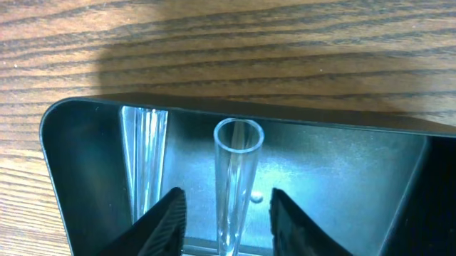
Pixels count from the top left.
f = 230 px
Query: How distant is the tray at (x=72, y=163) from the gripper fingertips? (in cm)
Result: 7.6 cm
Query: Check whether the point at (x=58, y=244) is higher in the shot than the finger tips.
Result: no
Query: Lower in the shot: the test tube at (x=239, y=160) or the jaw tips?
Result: the jaw tips
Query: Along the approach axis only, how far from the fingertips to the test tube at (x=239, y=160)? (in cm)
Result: 3.5 cm
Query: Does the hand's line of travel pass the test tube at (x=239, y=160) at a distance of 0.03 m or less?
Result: yes
